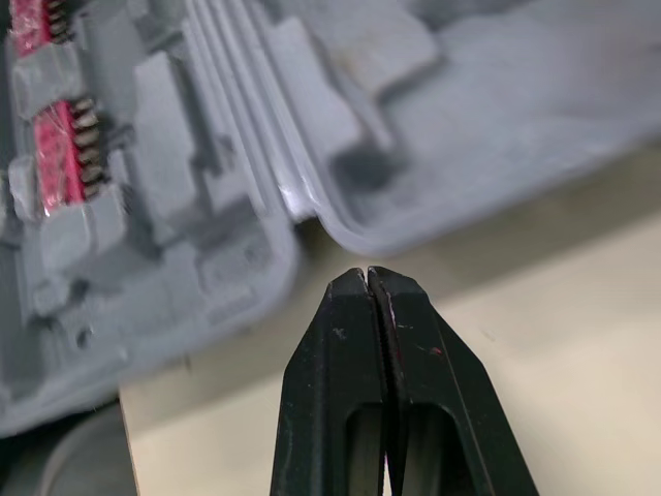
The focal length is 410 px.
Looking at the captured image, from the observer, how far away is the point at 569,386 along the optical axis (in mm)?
98

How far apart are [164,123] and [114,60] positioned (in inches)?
2.33

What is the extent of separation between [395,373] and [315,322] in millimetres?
17

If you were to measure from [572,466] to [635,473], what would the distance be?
0.01 m

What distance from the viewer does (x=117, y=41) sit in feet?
0.57

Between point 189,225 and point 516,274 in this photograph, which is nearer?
point 516,274

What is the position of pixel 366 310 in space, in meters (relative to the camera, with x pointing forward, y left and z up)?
(0.073, -0.006, -0.011)

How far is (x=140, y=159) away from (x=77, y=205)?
1.05 inches

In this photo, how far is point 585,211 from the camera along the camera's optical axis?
10.5cm

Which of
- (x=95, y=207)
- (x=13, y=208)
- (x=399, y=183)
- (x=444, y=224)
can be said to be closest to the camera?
(x=444, y=224)

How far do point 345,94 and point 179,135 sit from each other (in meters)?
0.06

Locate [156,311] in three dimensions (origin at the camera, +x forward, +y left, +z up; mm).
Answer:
(131, 58, -21)

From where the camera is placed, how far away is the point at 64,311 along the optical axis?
14.4cm

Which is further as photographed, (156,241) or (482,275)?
(156,241)

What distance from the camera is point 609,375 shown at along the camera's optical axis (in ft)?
0.31

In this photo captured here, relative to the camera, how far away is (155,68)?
0.15 metres

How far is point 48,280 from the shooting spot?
144 millimetres

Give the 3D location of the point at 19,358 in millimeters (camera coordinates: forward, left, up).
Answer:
(143, 113, -40)

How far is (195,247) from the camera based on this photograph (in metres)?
0.13

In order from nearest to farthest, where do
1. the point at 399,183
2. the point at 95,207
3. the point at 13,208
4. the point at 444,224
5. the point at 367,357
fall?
the point at 367,357 → the point at 444,224 → the point at 399,183 → the point at 95,207 → the point at 13,208

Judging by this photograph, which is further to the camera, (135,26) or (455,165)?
(135,26)

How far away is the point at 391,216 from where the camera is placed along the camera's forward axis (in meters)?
0.11

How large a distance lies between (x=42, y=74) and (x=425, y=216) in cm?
17.3
